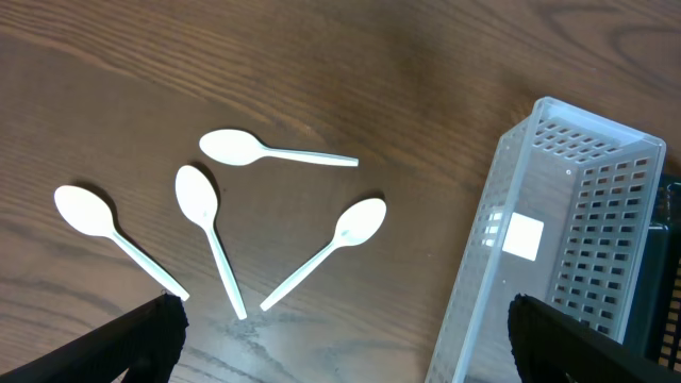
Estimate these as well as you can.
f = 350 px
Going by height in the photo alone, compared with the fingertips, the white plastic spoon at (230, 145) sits higher.
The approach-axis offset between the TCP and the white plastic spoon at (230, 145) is 0.282 m.
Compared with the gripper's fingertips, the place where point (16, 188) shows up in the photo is higher.
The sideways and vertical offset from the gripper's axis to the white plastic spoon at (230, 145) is 0.120 m left and 0.046 m down.
